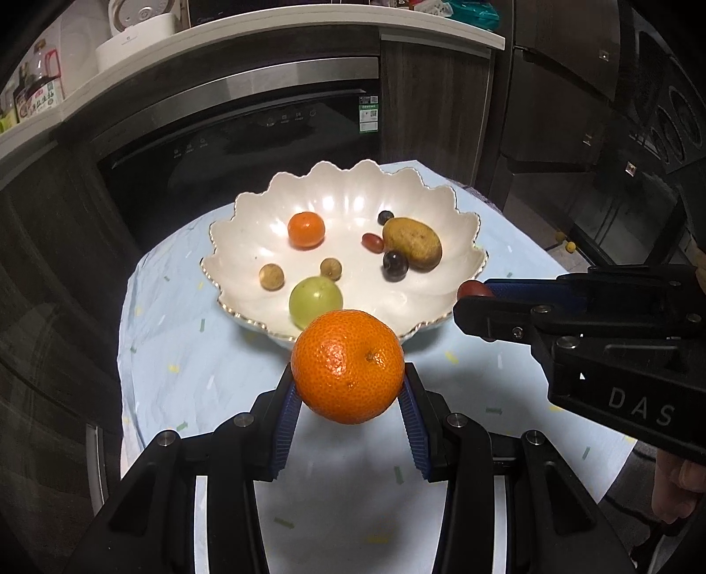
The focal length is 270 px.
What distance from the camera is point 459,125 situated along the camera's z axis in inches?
21.36

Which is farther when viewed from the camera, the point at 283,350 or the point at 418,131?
the point at 418,131

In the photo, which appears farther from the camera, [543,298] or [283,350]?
[283,350]

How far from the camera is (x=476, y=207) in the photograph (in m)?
0.366

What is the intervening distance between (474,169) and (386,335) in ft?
2.546

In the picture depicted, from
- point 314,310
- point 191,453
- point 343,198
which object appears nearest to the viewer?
point 191,453

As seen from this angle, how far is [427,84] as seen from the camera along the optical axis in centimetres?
43.7

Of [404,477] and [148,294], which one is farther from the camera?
[148,294]

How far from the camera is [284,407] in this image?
85 mm

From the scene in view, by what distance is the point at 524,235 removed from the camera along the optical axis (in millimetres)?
326

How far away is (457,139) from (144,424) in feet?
2.685

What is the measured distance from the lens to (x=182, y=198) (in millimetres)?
445

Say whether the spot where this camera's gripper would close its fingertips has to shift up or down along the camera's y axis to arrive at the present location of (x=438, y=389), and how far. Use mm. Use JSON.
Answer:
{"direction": "down", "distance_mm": 40}

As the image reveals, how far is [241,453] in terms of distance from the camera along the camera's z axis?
2.37 inches

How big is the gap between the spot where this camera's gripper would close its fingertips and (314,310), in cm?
9.8

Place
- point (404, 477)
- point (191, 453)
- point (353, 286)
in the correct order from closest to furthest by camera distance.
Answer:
point (191, 453), point (404, 477), point (353, 286)

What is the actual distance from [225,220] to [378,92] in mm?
417

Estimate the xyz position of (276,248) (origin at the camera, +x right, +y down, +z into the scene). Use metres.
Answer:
(-0.089, -0.064, 0.317)

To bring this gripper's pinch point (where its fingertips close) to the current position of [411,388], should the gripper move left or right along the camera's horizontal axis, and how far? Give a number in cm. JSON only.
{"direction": "right", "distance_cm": 2.3}

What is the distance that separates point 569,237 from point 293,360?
1.510 metres

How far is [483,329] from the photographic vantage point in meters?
0.104

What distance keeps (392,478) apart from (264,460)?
148 millimetres

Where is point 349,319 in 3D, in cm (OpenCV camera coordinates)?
(0.0, 0.7, 10.3)

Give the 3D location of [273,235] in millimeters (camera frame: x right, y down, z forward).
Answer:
(-94, -81, 320)

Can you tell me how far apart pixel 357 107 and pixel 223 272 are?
43.6 cm

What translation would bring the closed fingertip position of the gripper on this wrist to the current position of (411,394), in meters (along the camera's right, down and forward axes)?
(0.023, -0.001, -0.037)

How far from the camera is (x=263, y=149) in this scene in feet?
1.471
